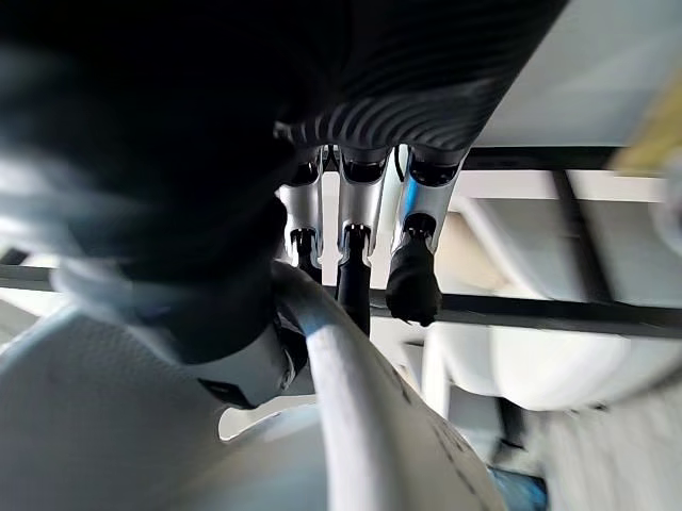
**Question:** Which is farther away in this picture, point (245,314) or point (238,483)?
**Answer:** point (238,483)

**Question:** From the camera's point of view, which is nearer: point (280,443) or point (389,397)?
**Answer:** point (389,397)

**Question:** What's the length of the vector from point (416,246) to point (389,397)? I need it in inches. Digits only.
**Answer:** 3.9

